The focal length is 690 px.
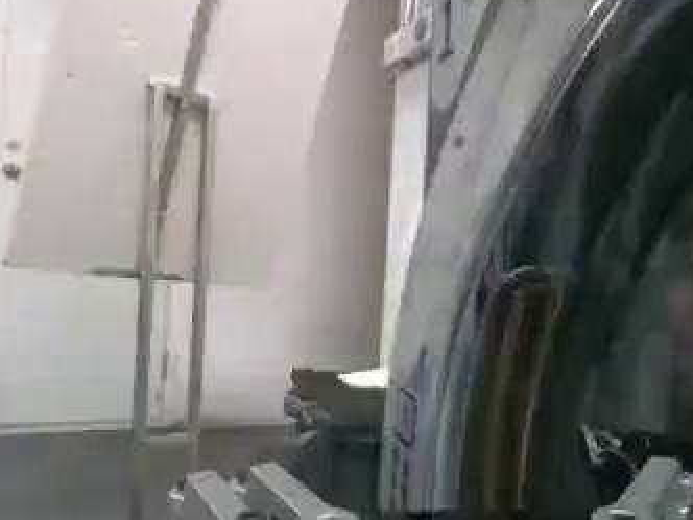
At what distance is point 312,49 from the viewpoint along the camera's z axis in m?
1.59

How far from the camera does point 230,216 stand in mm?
1528

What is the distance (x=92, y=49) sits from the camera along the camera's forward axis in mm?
1338

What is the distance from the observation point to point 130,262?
4.631 ft

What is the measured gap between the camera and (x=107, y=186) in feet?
4.51

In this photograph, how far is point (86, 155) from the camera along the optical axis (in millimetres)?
1347
